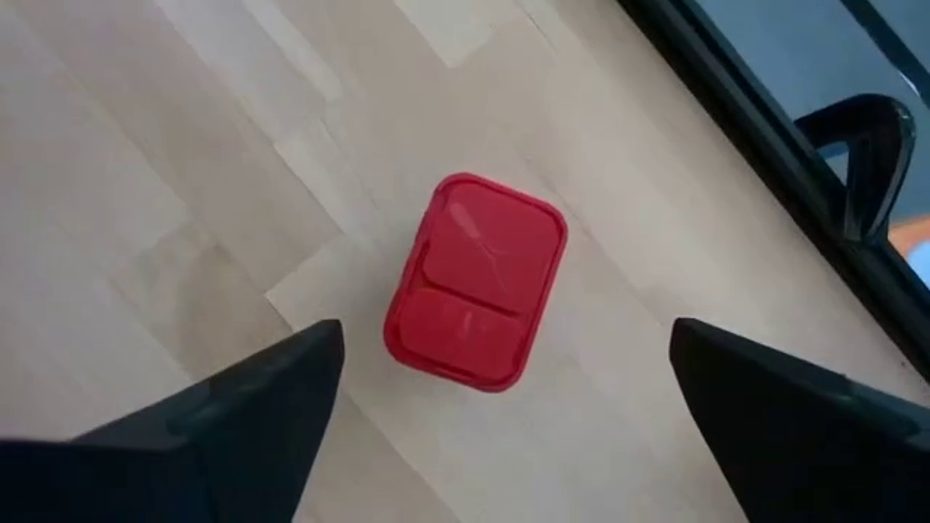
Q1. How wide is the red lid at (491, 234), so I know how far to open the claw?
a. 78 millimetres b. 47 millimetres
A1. b.

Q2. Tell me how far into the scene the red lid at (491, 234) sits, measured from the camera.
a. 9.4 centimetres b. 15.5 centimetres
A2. b.

